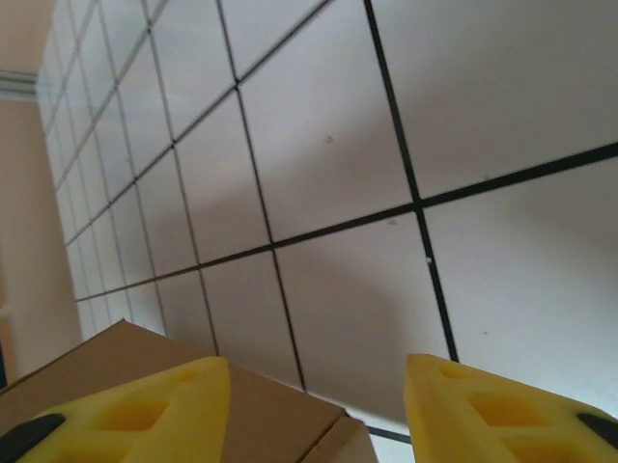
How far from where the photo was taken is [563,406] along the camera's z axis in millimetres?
64

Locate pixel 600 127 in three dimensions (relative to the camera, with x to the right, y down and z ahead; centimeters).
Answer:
(8.1, -3.0, 10.5)

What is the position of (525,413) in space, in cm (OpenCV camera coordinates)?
(3.9, 3.2, 6.7)

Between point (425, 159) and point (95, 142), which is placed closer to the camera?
point (425, 159)

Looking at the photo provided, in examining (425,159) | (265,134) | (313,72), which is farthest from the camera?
(265,134)

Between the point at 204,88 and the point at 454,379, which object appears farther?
the point at 204,88

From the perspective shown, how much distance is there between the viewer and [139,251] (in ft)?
1.297

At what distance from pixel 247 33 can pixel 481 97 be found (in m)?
0.145

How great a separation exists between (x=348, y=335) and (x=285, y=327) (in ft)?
0.164

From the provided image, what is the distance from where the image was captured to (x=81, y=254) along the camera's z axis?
59.3 cm

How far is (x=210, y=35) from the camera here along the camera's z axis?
243 mm

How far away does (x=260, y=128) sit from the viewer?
0.219 metres

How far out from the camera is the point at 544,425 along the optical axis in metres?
0.060

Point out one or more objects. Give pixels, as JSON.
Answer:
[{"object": "box", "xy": [270, 417]}]

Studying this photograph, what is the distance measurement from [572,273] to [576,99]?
2.00 inches

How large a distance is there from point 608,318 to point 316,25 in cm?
16.3

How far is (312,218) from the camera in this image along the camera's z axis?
0.196 meters

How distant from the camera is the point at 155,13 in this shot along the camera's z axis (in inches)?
11.67
